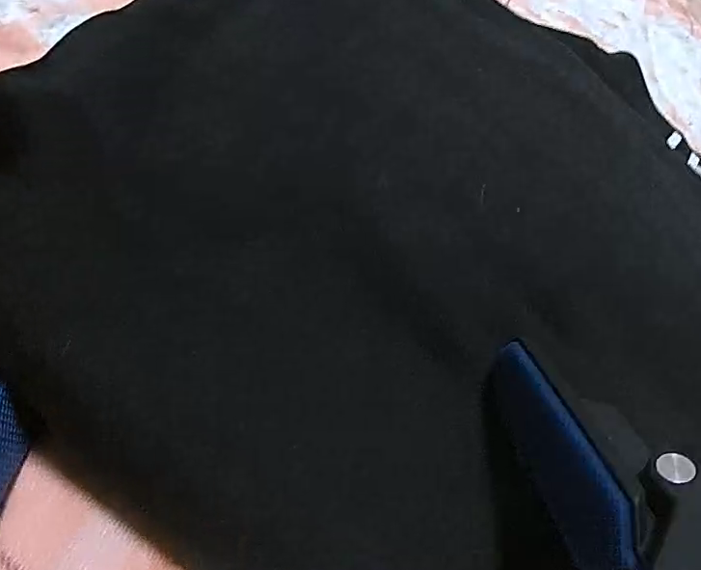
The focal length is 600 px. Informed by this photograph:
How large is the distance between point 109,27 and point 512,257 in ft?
0.376

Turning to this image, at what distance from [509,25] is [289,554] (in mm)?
180

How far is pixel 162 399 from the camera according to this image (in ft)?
0.305

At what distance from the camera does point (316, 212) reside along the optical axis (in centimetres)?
12.0

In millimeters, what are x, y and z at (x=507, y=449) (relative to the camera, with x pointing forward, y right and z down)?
(110, 31, 33)

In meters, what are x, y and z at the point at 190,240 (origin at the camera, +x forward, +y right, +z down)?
(0.110, -0.031, -0.008)

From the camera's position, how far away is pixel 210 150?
120mm

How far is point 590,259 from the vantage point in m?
0.134

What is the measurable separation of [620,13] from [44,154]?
409 millimetres

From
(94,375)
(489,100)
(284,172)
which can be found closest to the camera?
(94,375)

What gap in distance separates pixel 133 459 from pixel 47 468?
1.9 centimetres

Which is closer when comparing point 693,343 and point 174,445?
point 174,445

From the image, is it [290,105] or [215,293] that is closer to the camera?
[215,293]

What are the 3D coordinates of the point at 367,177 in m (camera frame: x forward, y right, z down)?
(0.125, 0.004, -0.023)

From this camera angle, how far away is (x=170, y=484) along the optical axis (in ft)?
0.298

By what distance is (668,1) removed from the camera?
17.52 inches

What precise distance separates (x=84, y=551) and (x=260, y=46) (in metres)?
0.123

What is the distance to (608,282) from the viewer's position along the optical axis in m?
0.133

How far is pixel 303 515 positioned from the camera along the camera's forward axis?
0.306 ft

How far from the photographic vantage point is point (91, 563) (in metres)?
0.088

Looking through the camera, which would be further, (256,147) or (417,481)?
(256,147)

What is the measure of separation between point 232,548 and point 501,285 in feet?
0.247

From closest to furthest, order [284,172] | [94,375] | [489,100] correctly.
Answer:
[94,375] → [284,172] → [489,100]
